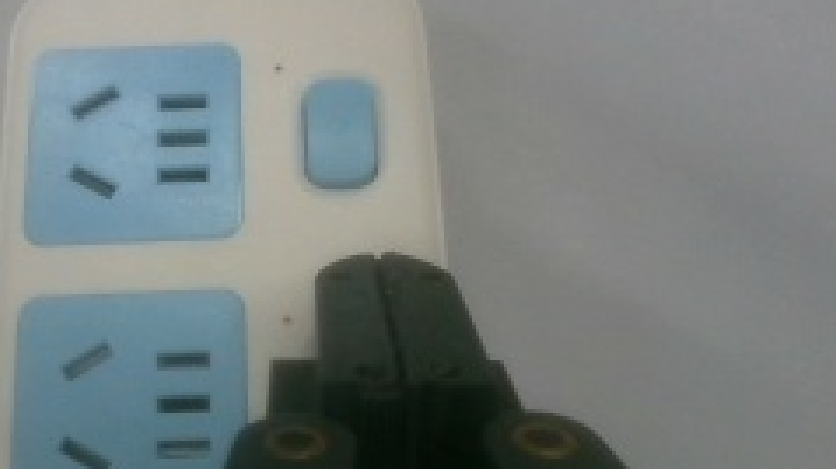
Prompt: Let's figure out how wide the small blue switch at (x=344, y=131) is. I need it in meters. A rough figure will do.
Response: 0.01 m, roughly.

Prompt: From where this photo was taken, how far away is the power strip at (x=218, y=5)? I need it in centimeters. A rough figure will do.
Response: I'd say 13 cm.

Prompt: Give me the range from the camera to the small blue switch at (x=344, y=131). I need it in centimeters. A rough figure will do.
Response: 12 cm.

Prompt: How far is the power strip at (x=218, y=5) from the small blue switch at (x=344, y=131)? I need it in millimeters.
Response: About 32 mm apart.

